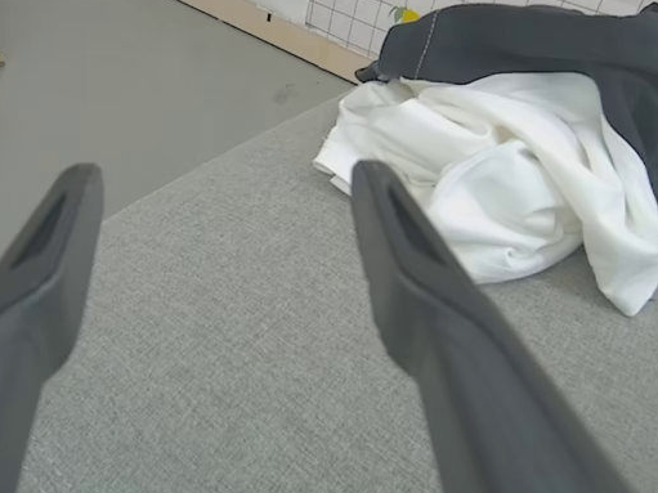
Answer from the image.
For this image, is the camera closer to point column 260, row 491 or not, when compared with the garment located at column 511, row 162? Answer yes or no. yes
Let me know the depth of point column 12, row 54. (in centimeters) 113.3 cm
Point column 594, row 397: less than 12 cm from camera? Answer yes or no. no
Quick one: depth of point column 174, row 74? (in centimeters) 119.1 cm
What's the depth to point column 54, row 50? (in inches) 46.1 in
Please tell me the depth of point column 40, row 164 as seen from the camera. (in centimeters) 90.6 cm
